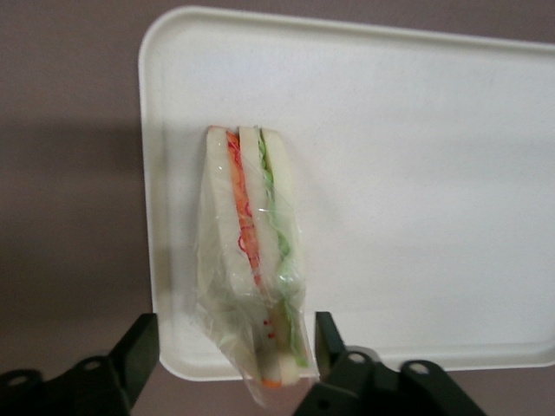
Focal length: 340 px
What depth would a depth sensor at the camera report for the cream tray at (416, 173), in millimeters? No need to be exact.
250 millimeters
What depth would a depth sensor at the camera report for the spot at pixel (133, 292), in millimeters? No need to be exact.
256 millimeters
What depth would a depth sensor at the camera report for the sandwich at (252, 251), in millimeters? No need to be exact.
184 millimeters
